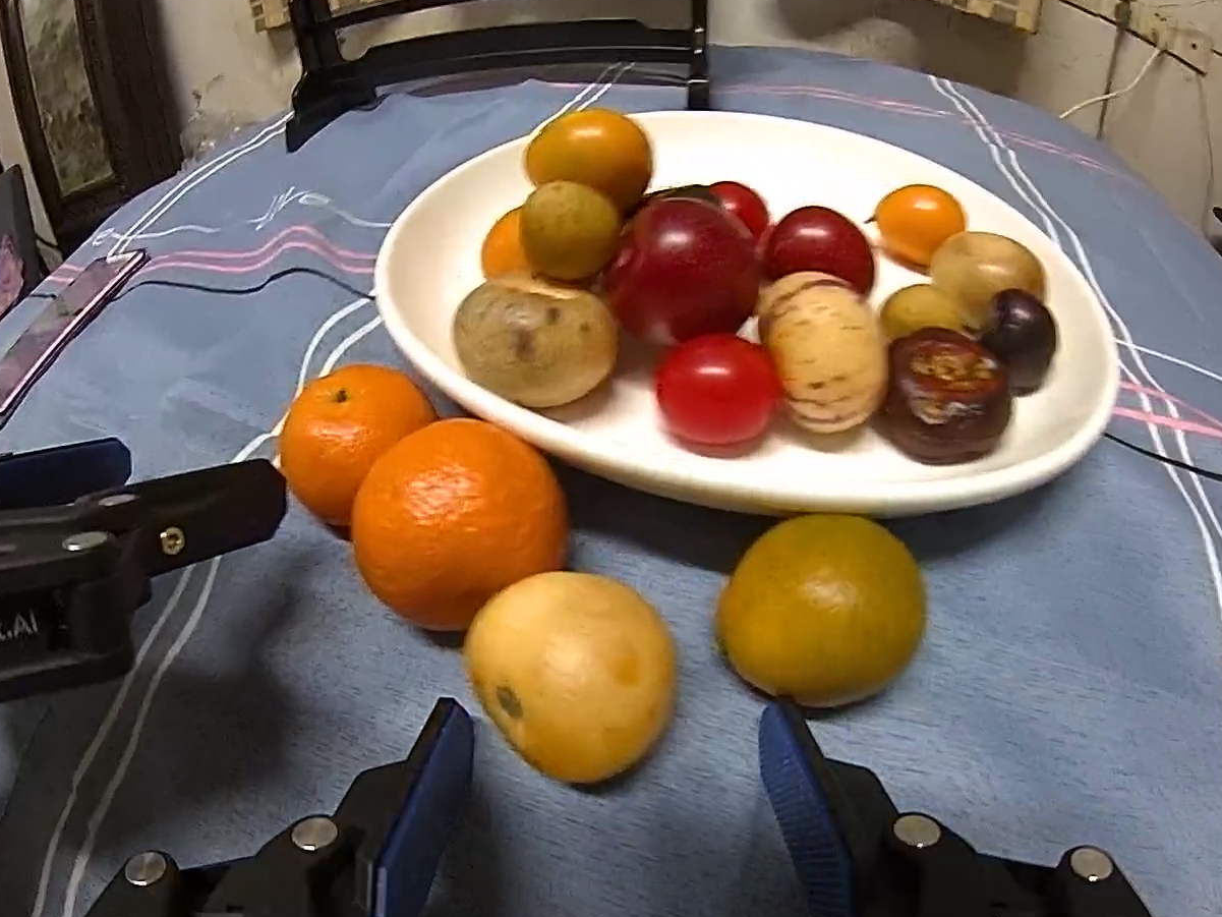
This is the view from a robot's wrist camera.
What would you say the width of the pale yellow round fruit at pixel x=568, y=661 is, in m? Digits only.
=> 0.034
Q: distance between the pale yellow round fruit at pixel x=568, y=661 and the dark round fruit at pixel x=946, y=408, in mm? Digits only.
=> 114
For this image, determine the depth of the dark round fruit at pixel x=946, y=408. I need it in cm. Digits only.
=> 14.1
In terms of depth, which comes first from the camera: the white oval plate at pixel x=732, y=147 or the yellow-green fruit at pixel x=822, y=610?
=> yellow-green fruit
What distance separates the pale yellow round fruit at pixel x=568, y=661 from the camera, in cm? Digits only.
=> 10.0
